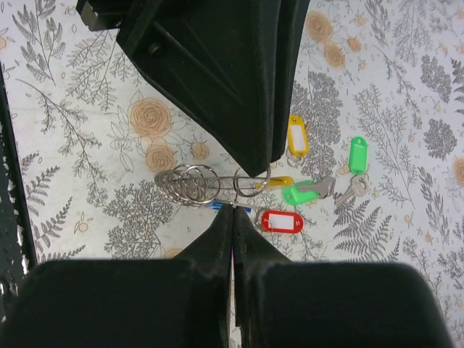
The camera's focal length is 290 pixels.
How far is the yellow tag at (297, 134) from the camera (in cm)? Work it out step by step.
Physical size ≈ 4.8 cm
Edges: (295, 115), (300, 157)
Apparent size = √((300 - 295)² + (157 - 115)²) = 42 px
Depth = focal length × physical size / apparent size = 290 × 4.8 / 42 = 33.1 cm
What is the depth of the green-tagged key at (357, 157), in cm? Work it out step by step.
Physical size ≈ 4.8 cm
Edges: (357, 175), (359, 136)
Apparent size = √((359 - 357)² + (175 - 136)²) = 39 px
Depth = focal length × physical size / apparent size = 290 × 4.8 / 39 = 35.7 cm
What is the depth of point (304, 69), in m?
0.332
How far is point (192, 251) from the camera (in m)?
0.085
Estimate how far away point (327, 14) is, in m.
0.353
